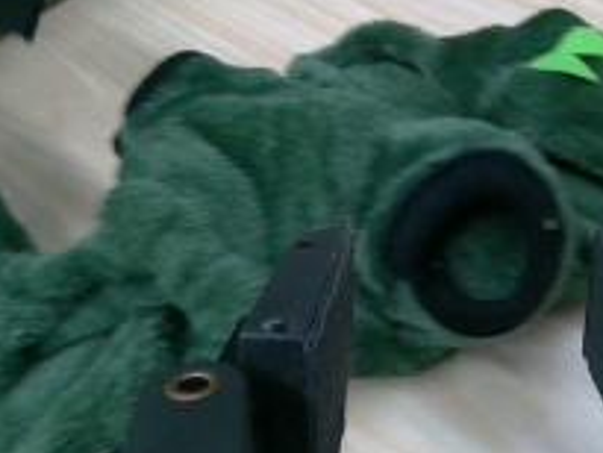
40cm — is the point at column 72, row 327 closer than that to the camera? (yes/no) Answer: Yes
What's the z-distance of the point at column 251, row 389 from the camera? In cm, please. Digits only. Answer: 7.4
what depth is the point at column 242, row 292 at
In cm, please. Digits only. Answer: 17.7
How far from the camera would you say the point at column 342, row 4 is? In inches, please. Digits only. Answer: 11.6
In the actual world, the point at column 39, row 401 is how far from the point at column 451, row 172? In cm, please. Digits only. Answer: 12.9
